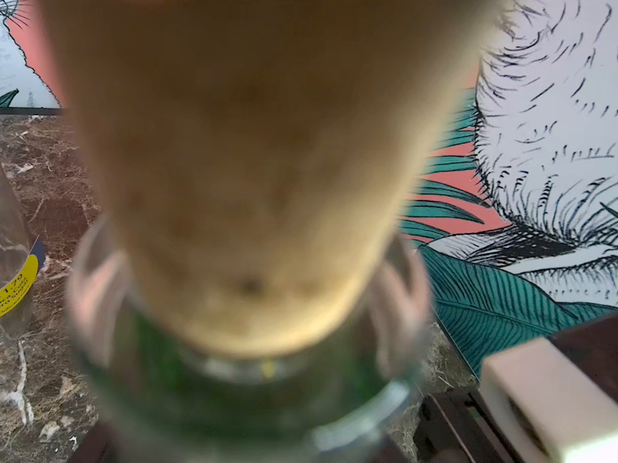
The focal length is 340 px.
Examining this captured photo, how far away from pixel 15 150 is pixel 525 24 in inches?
30.18

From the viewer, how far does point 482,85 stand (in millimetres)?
653

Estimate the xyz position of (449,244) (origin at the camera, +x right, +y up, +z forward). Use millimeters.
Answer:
(259, -21, 732)

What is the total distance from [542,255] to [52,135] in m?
0.768

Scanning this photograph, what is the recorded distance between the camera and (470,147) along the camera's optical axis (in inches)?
26.79

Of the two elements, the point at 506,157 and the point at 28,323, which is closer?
the point at 28,323

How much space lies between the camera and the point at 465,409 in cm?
19.0

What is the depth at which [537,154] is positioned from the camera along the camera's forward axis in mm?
623

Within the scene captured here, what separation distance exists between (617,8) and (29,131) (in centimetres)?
80.2

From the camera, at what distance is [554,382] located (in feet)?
0.366

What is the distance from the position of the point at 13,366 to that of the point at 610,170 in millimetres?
774

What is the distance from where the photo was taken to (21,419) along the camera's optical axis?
261mm

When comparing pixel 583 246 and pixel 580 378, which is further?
pixel 583 246

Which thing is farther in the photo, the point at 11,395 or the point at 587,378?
the point at 11,395

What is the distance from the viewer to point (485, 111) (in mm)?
657

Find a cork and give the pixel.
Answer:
(258, 134)

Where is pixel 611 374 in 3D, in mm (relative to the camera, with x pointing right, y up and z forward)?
(76, -34, 109)

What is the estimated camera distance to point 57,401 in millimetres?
284
